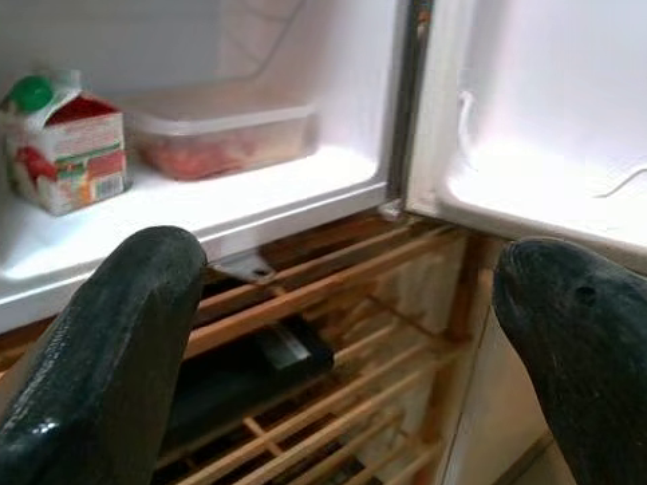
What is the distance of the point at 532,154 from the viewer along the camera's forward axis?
18.97 inches

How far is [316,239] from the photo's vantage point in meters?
0.538

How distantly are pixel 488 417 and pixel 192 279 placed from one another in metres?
0.826

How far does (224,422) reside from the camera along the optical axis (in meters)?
0.541

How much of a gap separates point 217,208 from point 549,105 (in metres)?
0.299

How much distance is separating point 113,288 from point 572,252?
0.225ft

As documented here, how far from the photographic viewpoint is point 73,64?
484 mm

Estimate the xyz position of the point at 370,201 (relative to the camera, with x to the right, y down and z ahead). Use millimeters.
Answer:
(48, -43, 558)

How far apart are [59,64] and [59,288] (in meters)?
0.227

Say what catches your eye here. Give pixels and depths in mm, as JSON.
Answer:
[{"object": "carton", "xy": [63, 145], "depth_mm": 405}]

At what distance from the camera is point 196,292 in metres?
0.095

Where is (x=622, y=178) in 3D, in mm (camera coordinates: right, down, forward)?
(251, -54, 458)

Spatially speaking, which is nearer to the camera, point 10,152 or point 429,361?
point 10,152

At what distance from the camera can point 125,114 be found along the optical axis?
49.1 centimetres

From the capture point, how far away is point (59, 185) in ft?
1.355

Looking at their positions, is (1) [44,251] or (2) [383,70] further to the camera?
(2) [383,70]

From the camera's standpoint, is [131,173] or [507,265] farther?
[131,173]

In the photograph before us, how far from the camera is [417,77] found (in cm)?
49.0
